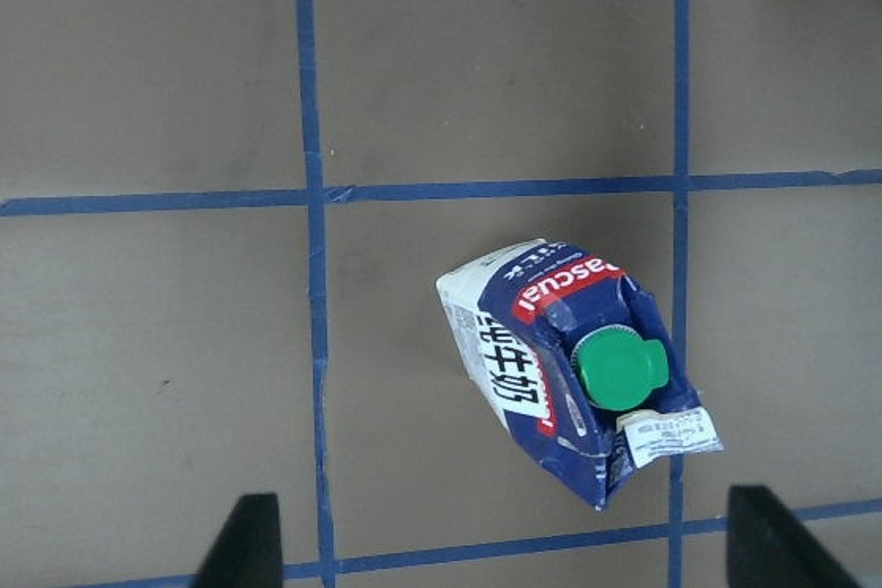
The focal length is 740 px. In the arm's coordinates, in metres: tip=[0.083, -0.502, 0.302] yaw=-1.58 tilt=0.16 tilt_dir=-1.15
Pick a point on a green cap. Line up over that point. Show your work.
Green cap: at (621, 367)
Spot straight below the gripper: (394, 311)
Error right in the picture ≈ 0.075 m
Error up in the picture ≈ 0.001 m
Picture right, in the arm's axes = (cos(yaw), sin(yaw)) = (cos(-1.58), sin(-1.58)) = (-0.009, -1.000)
Picture up, in the arm's axes = (-sin(yaw), cos(yaw)) = (1.000, -0.009)
Move = error right · picture right + error up · picture up = 0.075 · (-0.009, -1.000) + 0.001 · (1.000, -0.009) = (0.000, -0.075) m
New position = tip + move = (0.083, -0.502) + (0.000, -0.075) = (0.083, -0.577) m
Length of the move = √(0.000² + (-0.075)²) = 0.075 m
Lined up before the move (within 0.02 m)? 0.075 ≥ 0.02, so no
